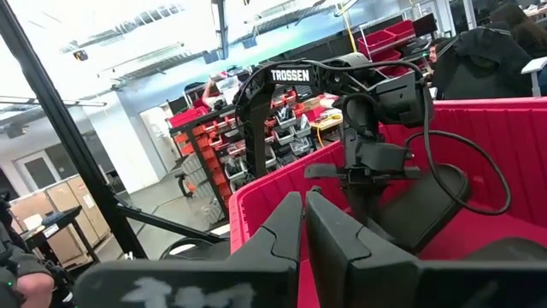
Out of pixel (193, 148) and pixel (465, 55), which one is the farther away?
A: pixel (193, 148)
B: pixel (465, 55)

A

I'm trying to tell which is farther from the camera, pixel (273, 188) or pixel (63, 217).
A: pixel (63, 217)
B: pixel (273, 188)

A

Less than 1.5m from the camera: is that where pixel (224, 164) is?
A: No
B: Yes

A

